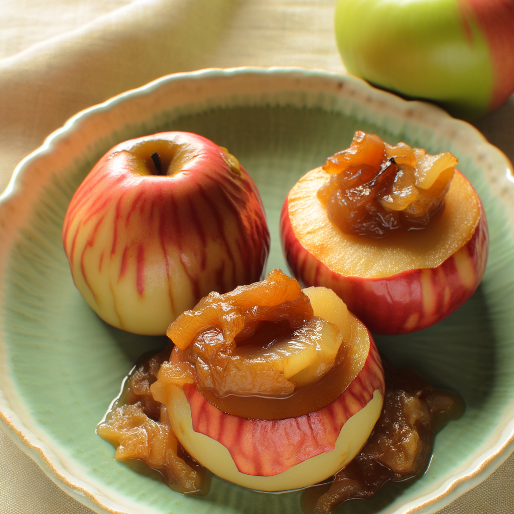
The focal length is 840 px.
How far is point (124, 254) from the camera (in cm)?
28.9
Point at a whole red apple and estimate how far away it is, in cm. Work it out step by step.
Position in the image: (162, 229)
Endpoints: (78, 286), (247, 173)
Span in pixels = sqrt((247 - 78)^2 + (286 - 173)^2) = 203 px
Physical span: about 7.2 cm
Depth = focal length * physical span / span in pixels = 840 * 7.2 / 203 = 29.8 cm
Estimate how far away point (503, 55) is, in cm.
37.3
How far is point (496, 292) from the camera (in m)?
0.34
